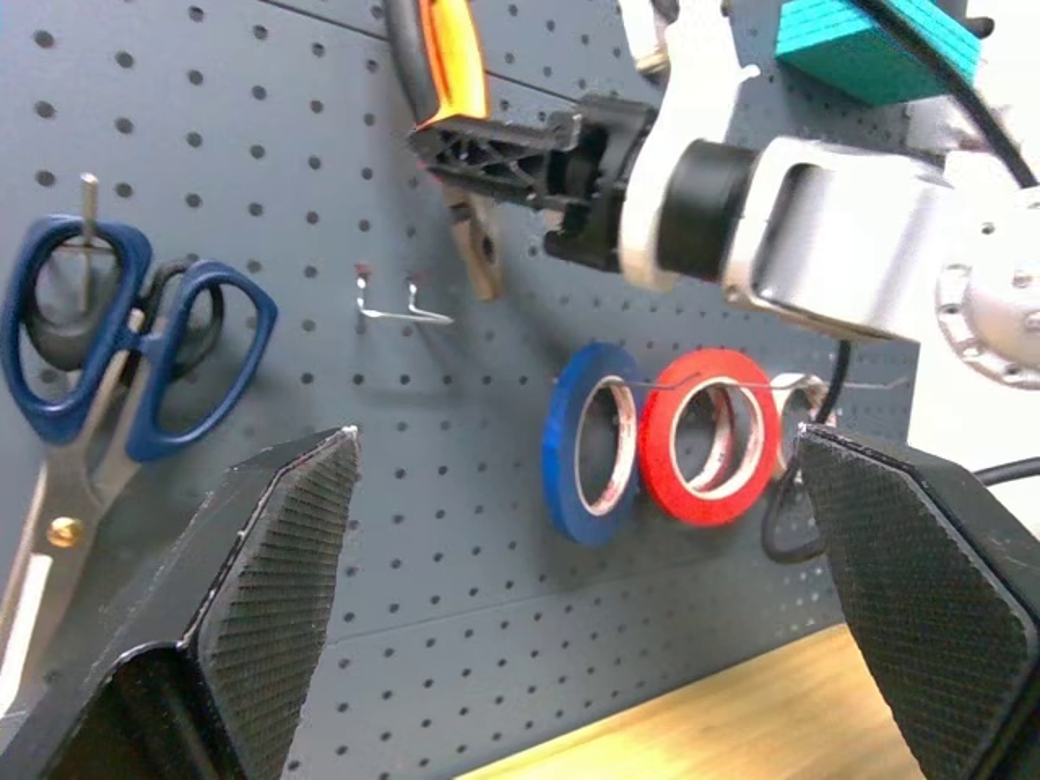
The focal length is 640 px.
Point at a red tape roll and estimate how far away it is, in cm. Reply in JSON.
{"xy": [702, 369], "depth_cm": 42.0}
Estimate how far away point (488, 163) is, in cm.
23.9
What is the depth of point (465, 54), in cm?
26.0
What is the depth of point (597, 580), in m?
0.428
